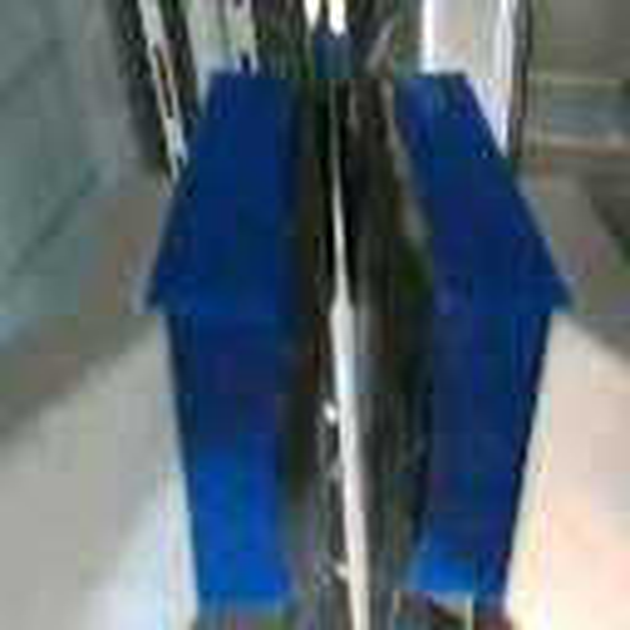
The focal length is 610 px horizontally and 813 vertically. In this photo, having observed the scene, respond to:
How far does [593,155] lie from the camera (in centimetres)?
28.3

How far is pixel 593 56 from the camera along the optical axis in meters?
0.271

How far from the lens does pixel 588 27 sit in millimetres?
267

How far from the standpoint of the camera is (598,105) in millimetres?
278

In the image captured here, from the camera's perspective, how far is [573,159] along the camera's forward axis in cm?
28.5

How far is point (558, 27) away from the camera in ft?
0.884
